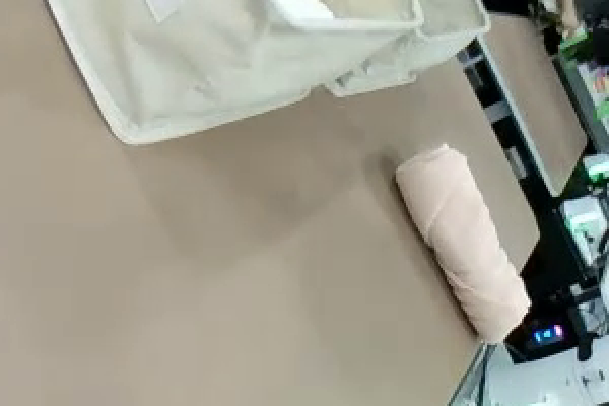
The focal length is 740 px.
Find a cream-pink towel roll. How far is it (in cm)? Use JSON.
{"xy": [435, 181], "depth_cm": 74.4}
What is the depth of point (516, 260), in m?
1.061
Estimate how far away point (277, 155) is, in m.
0.584
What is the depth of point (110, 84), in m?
0.416
